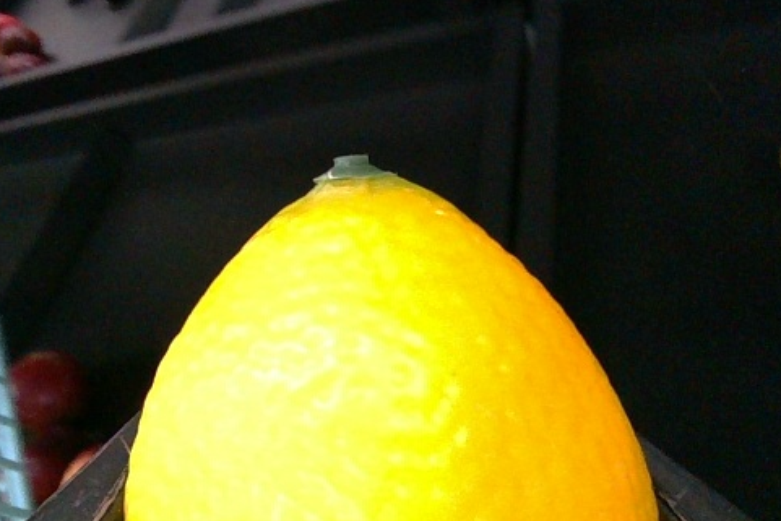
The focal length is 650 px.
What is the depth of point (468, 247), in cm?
7.4
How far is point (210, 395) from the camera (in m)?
0.068
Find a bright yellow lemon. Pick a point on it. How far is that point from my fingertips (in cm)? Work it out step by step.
Where the fingertips would meet: at (374, 429), depth ≈ 10.0 cm
Bright yellow lemon: at (395, 437), depth ≈ 6.1 cm
Forward = object depth − fingertip depth = 6.1 − 10.0 = -3.9 cm
Right of the fingertips ≈ -0.1 cm
Down from the fingertips ≈ -0.8 cm
Straight-line distance = √(forward² + right² + down²) = √((-3.9)² + (-0.1)² + (-0.8)²) = 4.0 cm
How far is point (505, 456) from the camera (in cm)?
6.1
